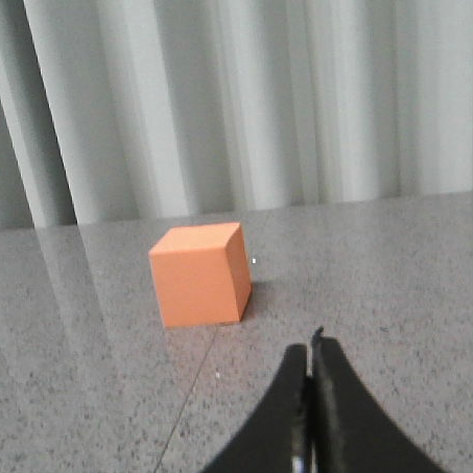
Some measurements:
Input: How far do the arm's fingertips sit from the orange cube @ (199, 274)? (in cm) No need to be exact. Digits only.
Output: 28
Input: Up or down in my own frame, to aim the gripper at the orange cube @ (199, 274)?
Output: down
